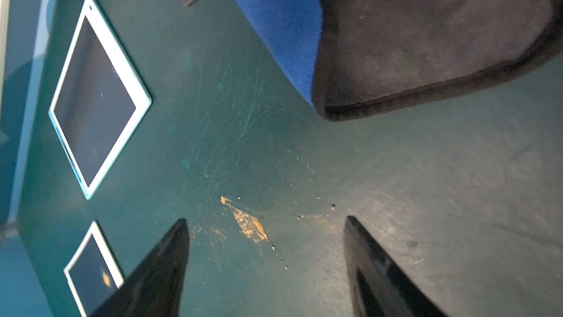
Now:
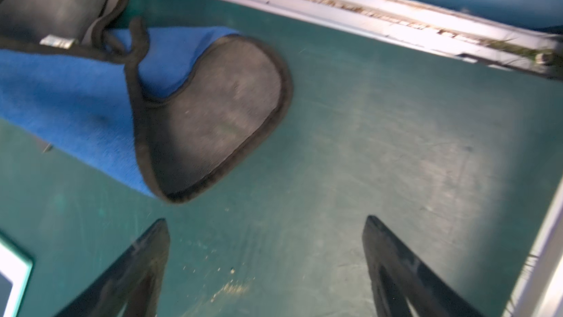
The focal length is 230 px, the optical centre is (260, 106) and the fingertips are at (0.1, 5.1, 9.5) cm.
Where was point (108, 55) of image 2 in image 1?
out of view
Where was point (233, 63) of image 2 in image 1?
out of view
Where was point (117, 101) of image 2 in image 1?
out of view
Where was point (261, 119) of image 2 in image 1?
[474, 66]
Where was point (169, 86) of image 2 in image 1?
out of view
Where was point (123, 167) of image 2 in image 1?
[300, 50]
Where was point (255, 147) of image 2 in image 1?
[441, 97]
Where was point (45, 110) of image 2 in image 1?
out of view
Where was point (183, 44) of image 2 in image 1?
out of view
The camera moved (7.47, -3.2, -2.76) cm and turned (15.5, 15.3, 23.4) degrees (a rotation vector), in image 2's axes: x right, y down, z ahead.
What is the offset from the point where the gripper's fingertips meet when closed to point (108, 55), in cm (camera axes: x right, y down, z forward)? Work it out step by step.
Match in image 1: out of view, so can't triangulate
Estimated depth ≈ 17.1 cm
Right of the camera ≈ -11.3 cm
Down from the camera ≈ -3.5 cm
Offset = (right, down, depth) - fingertips = (-11.3, -3.5, 17.1) - (0.1, 5.1, 9.5) = (-11.4, -8.6, 7.6) cm
If I closed now, would that point be between the fingertips? no
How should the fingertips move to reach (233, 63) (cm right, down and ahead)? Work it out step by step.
Match in image 1: out of view, so can't triangulate
Estimated depth ≈ 20.2 cm
Right of the camera ≈ -2.4 cm
Down from the camera ≈ -3.5 cm
Offset = (right, down, depth) - fingertips = (-2.4, -3.5, 20.2) - (0.1, 5.1, 9.5) = (-2.5, -8.6, 10.7) cm
If I closed now, would that point be between the fingertips? no
